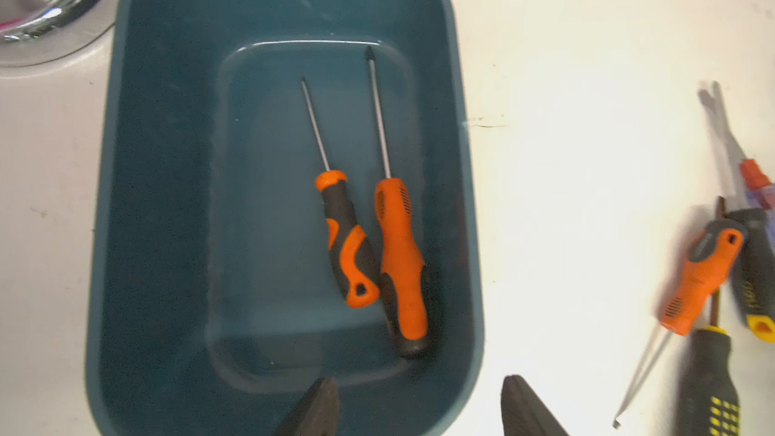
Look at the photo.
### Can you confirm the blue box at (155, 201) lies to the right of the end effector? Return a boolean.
false

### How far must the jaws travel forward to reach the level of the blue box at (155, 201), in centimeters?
Still 7.9 centimeters.

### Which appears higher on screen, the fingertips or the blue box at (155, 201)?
In the photo, the blue box at (155, 201) appears higher than the fingertips.

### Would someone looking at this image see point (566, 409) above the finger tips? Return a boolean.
False.

